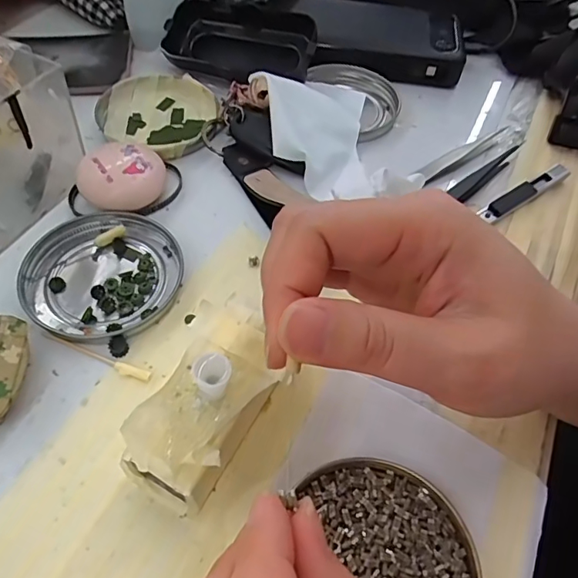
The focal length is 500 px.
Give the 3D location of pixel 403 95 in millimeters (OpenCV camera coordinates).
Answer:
(84, -142, 365)

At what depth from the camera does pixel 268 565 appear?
11.5 centimetres

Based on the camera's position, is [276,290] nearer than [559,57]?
Yes

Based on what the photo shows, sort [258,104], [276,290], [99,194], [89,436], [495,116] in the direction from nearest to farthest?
[276,290], [89,436], [99,194], [258,104], [495,116]

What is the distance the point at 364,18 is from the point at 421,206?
12.69 inches

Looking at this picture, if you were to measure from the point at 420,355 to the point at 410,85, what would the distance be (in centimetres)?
30.2

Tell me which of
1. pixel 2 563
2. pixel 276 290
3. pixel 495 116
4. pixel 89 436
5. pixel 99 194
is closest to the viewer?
pixel 276 290

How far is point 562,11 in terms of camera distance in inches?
16.42

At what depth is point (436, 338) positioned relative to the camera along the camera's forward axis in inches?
5.59

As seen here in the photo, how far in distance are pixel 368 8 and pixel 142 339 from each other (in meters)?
0.33

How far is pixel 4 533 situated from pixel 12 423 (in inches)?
1.76

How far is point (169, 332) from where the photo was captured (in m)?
0.25

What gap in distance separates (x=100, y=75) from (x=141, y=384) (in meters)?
0.24

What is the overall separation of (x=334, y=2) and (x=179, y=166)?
0.21 metres

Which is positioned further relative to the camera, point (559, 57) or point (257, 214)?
point (559, 57)

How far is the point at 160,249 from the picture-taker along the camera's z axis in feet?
0.91

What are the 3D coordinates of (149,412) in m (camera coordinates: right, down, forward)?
(-0.053, 0.046, 0.187)

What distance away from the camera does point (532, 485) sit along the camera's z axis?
216 mm

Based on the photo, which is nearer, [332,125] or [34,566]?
[34,566]

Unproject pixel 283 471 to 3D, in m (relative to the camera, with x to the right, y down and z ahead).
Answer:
(-0.002, 0.076, 0.208)

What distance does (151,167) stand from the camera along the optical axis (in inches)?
11.18

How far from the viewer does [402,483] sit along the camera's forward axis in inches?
8.19

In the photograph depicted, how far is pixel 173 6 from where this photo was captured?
0.37 metres
